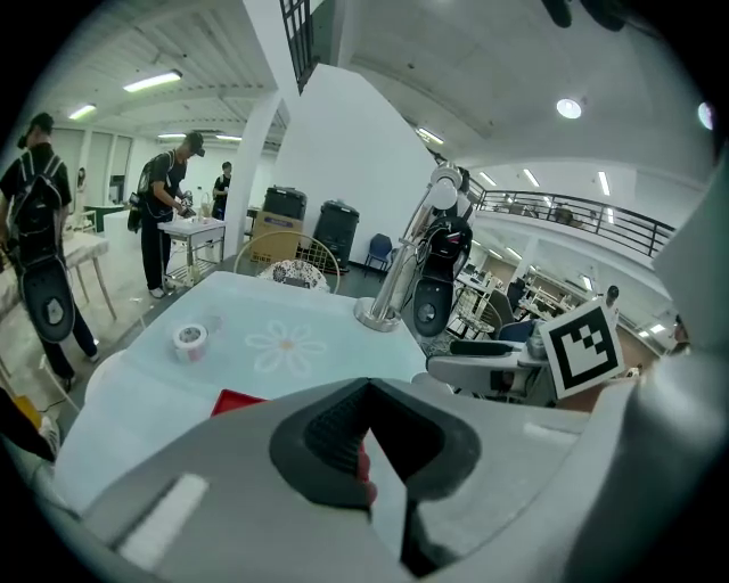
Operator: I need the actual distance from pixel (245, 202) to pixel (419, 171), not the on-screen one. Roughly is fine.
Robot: 292 cm
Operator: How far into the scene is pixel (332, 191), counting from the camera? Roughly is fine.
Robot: 257 cm
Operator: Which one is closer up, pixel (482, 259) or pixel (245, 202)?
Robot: Pixel (245, 202)
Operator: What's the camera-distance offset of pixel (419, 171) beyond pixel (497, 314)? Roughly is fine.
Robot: 140 cm
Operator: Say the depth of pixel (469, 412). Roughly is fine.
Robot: 6 cm
